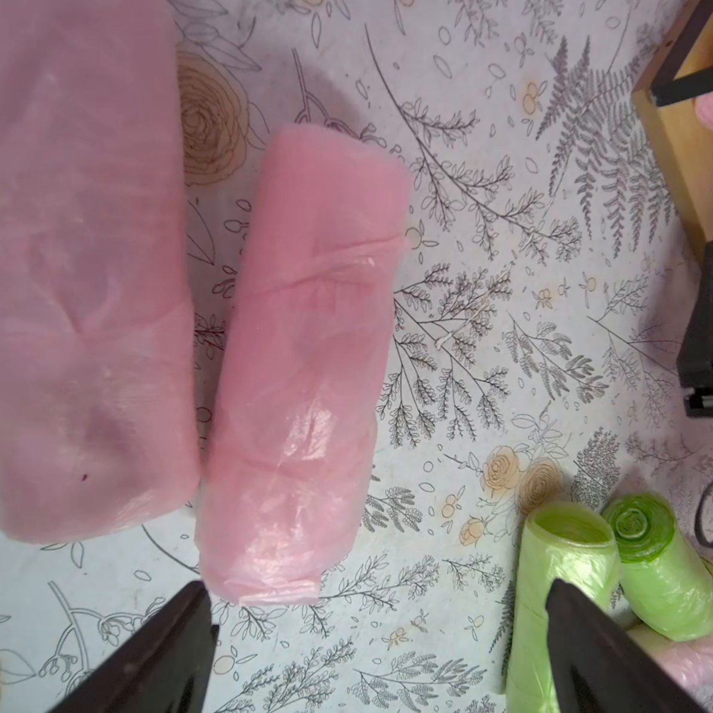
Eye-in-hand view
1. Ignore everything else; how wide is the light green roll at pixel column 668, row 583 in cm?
Best guess: 5.4 cm.
